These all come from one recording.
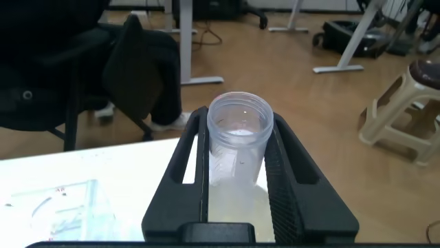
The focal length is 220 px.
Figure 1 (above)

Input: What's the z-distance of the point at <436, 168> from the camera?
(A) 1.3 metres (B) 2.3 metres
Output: A
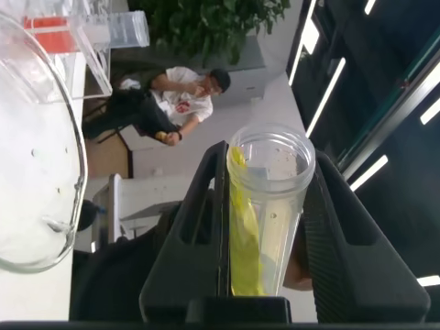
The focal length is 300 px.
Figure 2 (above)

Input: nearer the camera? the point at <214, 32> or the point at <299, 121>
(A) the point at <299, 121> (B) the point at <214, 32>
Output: B
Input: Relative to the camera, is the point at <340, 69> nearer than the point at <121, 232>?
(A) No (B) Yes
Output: A
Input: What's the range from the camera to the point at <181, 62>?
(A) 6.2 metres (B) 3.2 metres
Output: B
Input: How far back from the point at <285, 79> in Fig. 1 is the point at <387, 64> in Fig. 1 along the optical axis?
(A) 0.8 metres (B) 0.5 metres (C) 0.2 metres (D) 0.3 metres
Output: B
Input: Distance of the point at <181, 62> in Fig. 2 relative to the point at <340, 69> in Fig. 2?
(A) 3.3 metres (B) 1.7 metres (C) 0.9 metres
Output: A
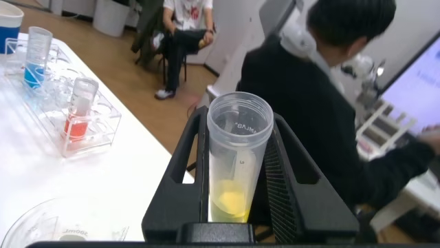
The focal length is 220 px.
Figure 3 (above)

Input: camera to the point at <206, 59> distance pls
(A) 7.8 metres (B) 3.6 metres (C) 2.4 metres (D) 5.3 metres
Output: B
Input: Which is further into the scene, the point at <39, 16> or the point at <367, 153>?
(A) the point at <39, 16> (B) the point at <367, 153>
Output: A
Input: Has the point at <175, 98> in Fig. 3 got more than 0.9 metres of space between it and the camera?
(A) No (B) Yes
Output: B
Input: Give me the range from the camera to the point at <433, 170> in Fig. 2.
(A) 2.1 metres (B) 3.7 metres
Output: B
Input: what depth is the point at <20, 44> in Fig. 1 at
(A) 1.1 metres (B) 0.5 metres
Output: B
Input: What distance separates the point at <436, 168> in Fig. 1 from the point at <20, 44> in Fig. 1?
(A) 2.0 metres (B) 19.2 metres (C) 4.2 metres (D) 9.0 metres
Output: A
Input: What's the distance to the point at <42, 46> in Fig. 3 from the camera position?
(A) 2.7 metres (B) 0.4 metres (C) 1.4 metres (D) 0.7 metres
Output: B
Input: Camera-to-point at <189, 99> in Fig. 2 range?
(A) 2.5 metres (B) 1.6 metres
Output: A
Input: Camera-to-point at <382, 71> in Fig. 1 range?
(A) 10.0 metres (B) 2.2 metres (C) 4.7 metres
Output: B
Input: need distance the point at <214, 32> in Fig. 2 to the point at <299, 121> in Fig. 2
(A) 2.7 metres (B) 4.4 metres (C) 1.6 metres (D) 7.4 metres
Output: C
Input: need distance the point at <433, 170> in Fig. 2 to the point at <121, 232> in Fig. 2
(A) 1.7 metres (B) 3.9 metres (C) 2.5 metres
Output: B
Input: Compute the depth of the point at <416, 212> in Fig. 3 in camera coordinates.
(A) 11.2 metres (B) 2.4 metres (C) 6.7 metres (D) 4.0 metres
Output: B
